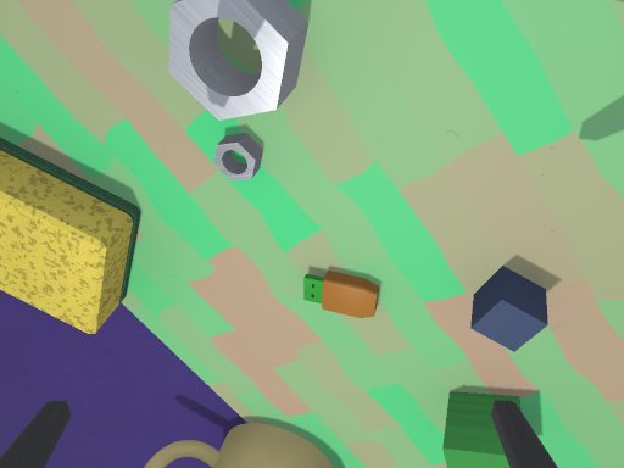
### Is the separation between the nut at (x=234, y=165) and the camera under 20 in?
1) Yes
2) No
1) Yes

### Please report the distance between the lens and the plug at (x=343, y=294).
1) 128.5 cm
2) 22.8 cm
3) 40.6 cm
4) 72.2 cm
2) 22.8 cm

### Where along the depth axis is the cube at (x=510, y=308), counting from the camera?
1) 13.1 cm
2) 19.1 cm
2) 19.1 cm

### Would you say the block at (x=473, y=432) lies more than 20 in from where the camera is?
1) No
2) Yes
1) No

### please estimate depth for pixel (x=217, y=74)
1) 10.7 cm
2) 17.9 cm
2) 17.9 cm

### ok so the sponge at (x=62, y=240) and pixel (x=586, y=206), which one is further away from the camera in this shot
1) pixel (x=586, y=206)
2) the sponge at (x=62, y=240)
2) the sponge at (x=62, y=240)

